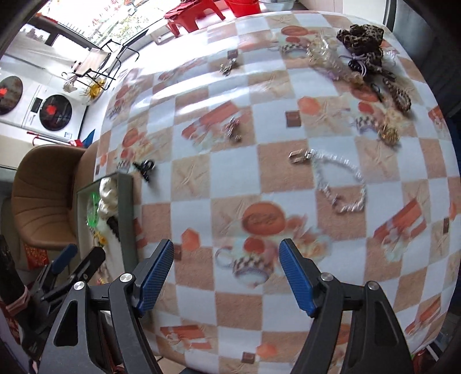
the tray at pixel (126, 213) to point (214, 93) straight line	9.7 inches.
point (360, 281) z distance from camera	6.1 inches.
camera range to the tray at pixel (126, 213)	10.6 inches.
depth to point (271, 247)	7.9 inches.
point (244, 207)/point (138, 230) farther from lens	Point (138, 230).
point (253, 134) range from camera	8.7 inches.
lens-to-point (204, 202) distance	9.3 inches.
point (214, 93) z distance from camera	9.9 inches.
